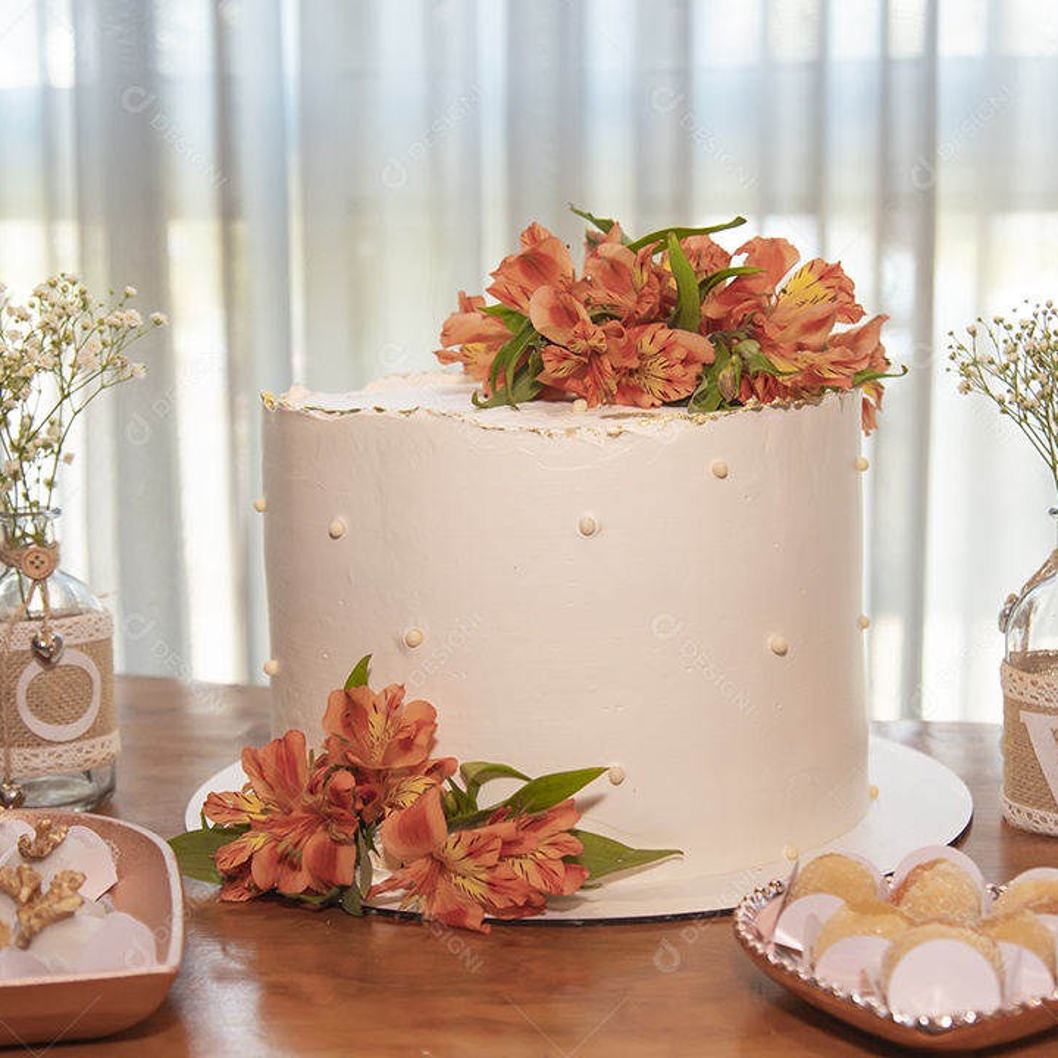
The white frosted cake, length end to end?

Looks like 23.5cm.

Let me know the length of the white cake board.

Roughly 30.3cm at its longest.

